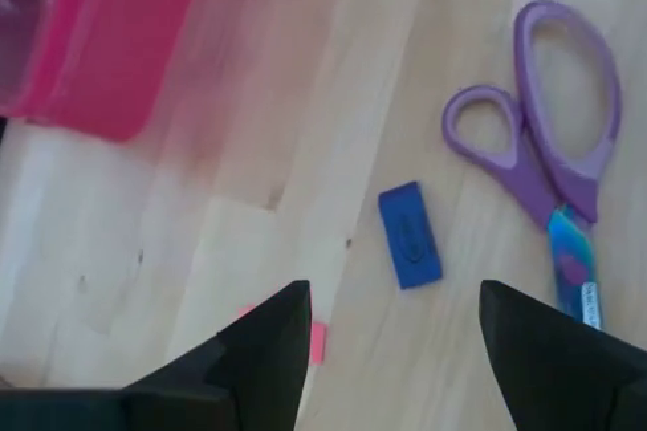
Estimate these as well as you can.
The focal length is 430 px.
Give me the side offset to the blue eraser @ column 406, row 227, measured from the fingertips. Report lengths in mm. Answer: right by 12 millimeters
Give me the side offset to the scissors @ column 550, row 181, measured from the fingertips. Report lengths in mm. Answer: right by 72 millimeters
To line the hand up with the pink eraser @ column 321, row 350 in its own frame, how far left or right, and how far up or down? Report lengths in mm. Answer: left by 29 millimeters, down by 77 millimeters
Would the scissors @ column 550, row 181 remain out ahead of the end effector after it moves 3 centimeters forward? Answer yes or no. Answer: yes
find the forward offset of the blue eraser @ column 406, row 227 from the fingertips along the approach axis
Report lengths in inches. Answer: 3.7 inches
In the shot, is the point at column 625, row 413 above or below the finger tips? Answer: below
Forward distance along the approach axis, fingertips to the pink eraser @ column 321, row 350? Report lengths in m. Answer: 0.084 meters
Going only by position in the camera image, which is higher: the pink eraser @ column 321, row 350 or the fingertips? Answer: the fingertips
